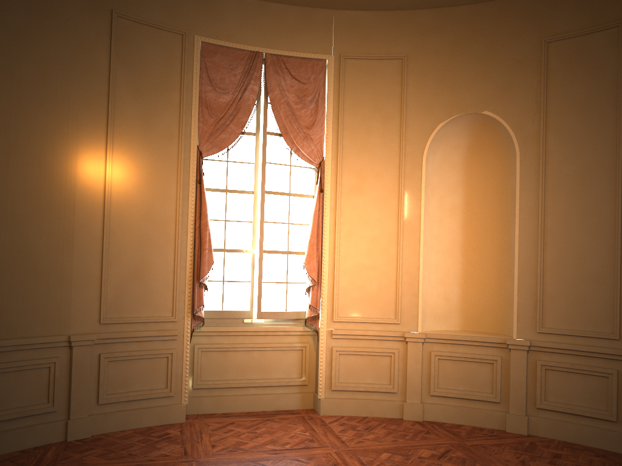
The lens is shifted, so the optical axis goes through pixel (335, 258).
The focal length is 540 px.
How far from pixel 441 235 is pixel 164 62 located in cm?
330

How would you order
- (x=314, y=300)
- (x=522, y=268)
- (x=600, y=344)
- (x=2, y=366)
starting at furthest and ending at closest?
(x=314, y=300), (x=522, y=268), (x=600, y=344), (x=2, y=366)

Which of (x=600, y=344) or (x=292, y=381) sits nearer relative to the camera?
(x=600, y=344)

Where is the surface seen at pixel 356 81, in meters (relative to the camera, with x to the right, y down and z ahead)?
(0.21, -1.87, 5.68)

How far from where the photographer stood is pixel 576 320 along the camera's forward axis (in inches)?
194

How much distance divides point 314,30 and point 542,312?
3683 millimetres

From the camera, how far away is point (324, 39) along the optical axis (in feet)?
18.6

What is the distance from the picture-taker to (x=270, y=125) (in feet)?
18.6

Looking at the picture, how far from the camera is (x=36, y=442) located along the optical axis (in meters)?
4.37

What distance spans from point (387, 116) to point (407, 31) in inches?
36.1

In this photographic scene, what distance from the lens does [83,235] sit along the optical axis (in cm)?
467

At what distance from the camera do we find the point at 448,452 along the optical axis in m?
4.50

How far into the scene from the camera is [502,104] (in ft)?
17.5

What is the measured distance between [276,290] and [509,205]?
257cm

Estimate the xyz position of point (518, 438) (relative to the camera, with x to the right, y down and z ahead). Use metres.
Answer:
(1.68, 1.67, 4.96)

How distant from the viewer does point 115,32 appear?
4.83m

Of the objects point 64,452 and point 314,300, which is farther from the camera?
point 314,300

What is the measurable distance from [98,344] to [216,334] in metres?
1.17

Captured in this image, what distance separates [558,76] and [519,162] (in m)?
0.87

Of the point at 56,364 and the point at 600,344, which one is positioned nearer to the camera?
the point at 56,364

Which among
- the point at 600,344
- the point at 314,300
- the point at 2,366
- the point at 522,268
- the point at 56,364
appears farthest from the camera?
the point at 314,300

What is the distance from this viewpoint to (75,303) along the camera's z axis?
182 inches

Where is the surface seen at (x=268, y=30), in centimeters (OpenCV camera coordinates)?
(-70, -235, 556)
